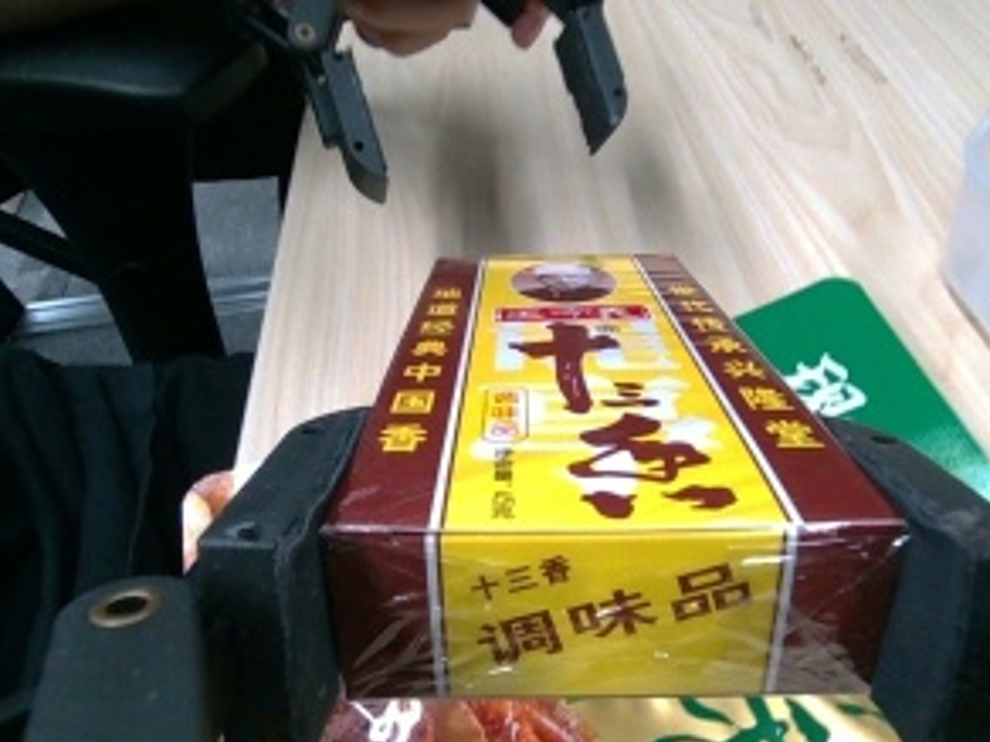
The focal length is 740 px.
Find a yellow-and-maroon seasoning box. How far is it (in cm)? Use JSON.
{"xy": [611, 530], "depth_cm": 7.6}
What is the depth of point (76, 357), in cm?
125.0
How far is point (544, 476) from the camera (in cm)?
8.4
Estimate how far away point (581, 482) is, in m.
0.083
